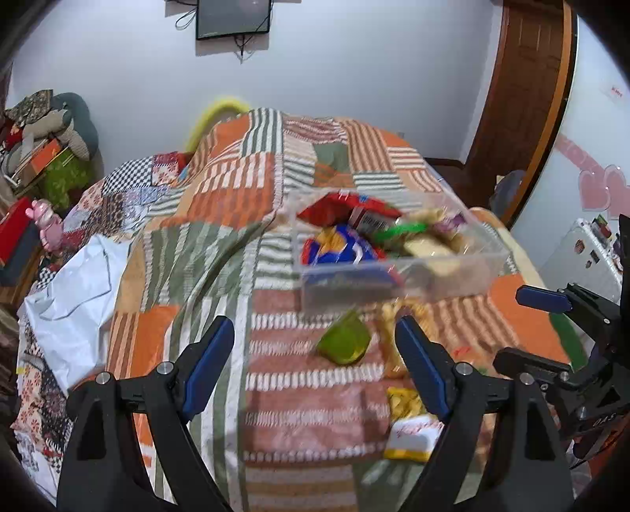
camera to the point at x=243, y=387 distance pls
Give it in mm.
Depth: 191 mm.
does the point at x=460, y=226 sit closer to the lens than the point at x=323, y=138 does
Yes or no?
yes
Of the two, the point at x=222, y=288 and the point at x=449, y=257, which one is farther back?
the point at x=222, y=288
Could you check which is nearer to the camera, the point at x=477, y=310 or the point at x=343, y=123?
I'd say the point at x=477, y=310.
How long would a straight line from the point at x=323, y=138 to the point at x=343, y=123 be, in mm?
About 164 mm apart.
